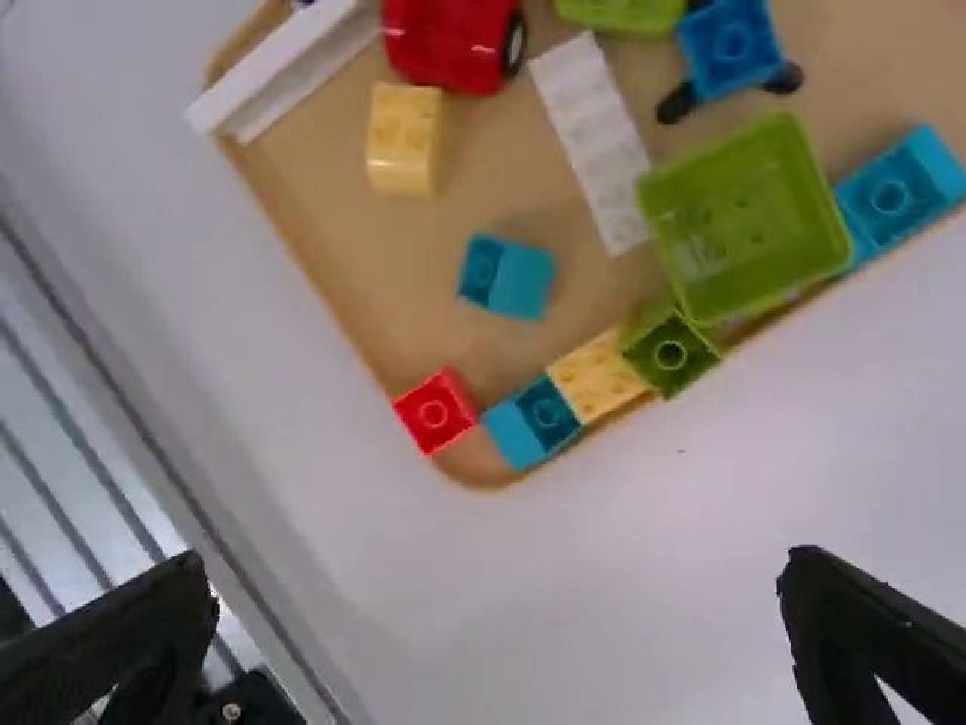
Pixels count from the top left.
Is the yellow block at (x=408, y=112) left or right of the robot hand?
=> I'd say left.
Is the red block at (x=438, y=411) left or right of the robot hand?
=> I'd say left.
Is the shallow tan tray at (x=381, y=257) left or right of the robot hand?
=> I'd say left.
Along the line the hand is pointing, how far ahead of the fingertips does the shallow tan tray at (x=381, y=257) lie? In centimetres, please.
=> Looks like 22.8 centimetres.
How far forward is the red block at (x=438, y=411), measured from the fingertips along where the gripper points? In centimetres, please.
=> The red block at (x=438, y=411): 17.8 centimetres.
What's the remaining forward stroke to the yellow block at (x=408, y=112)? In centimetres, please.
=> 22.6 centimetres in the pointing direction.
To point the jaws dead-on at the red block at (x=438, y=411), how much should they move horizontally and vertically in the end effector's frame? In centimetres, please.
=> To center the red block at (x=438, y=411) on the tool axis, the gripper moves 2.8 centimetres to the left and 7.2 centimetres down.
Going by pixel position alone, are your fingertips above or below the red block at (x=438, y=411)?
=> The fingertips appear below the red block at (x=438, y=411) in the shot.
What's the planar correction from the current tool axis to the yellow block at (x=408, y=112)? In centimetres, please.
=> The gripper should go 4.1 centimetres to the left and 5.9 centimetres up.
